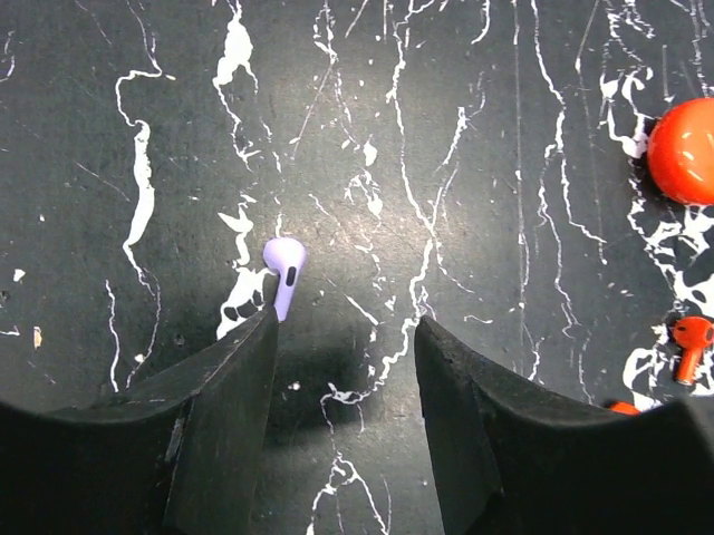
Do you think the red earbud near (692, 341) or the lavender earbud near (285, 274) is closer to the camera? the lavender earbud
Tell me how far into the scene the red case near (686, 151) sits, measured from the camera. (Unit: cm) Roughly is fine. roughly 19 centimeters
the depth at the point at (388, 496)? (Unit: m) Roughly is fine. roughly 0.18 meters
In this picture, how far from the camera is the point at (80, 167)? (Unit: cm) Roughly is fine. roughly 17 centimeters
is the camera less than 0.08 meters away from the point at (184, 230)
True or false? false
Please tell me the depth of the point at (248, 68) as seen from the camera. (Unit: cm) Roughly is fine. roughly 18 centimeters
